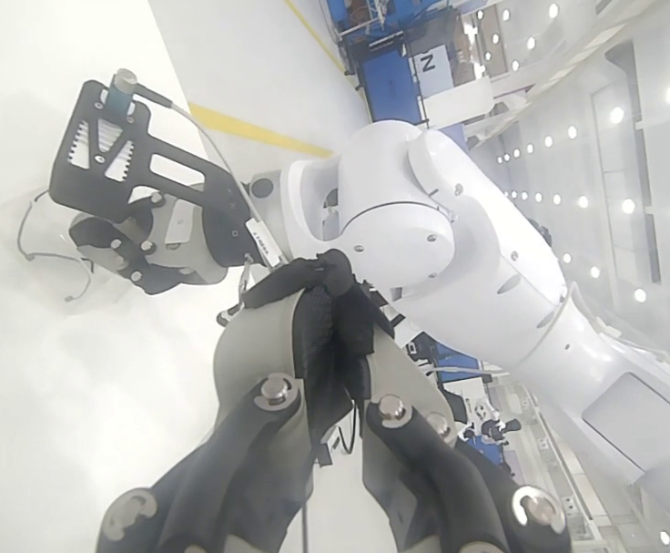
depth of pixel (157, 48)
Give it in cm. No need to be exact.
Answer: Roughly 54 centimeters from the viewpoint.
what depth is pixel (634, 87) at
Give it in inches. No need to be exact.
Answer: Pixel (634, 87) sits about 192 inches away.
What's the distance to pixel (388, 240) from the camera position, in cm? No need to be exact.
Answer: That's 25 centimeters.
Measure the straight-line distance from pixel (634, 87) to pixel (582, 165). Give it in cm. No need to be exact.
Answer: Estimated: 117 centimeters.
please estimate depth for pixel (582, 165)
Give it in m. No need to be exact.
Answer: It's about 5.86 meters away.
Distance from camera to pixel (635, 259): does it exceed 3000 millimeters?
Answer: Yes
